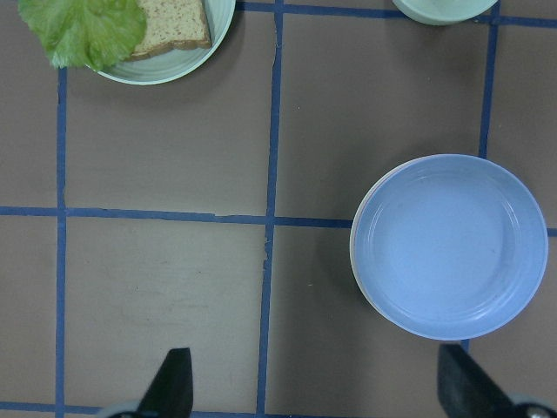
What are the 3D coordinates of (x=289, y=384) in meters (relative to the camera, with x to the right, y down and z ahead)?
(0.010, 0.209, 0.485)

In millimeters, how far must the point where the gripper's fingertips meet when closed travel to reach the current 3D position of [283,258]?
315

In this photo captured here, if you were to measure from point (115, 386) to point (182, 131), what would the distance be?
0.313 m

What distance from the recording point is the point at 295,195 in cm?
47.0

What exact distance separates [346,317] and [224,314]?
0.145 meters

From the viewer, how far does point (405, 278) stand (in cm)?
47.2

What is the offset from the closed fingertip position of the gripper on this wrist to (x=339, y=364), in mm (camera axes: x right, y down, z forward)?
(58, 127, 324)

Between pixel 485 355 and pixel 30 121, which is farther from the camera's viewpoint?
pixel 485 355

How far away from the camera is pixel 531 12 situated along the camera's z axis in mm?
460

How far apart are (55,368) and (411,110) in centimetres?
51.7

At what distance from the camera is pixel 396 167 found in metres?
0.439

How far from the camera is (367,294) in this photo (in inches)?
17.73

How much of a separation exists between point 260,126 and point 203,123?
0.066 m

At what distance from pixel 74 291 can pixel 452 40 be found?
52.4cm

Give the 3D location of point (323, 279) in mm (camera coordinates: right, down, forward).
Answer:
(50, 82, 478)

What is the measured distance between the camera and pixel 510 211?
0.455 m

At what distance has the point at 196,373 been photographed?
0.482 meters

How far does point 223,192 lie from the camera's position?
0.468 metres

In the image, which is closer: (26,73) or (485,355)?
(26,73)

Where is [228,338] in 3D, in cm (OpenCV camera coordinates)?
(-6.2, 15.2, 48.0)

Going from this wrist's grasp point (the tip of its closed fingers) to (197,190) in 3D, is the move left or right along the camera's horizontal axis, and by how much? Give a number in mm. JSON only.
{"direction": "left", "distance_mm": 108}

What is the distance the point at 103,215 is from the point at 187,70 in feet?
0.624

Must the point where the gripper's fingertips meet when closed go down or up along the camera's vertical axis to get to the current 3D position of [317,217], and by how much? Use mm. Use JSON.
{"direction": "up", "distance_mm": 50}

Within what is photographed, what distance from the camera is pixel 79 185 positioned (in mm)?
463
